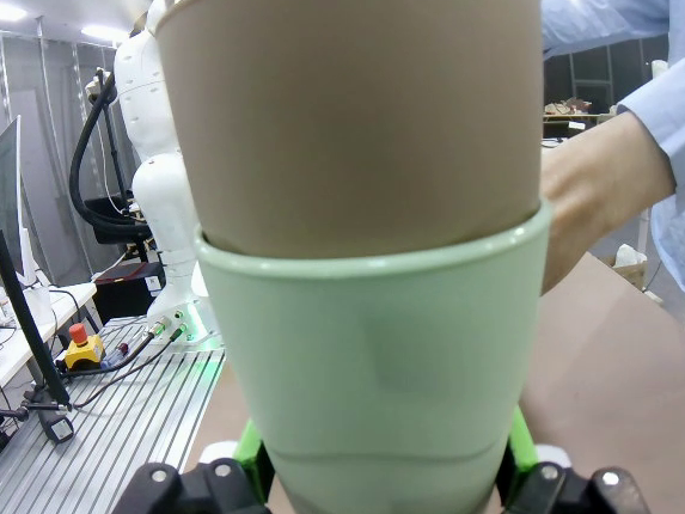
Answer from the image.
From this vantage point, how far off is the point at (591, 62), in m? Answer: 5.59 metres
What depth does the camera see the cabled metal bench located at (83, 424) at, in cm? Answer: 64 centimetres
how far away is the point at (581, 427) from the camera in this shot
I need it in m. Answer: 0.33 metres
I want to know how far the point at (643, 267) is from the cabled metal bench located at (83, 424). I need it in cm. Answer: 255 centimetres
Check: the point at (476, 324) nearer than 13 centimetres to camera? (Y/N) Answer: Y
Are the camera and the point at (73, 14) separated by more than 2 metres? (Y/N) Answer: Y
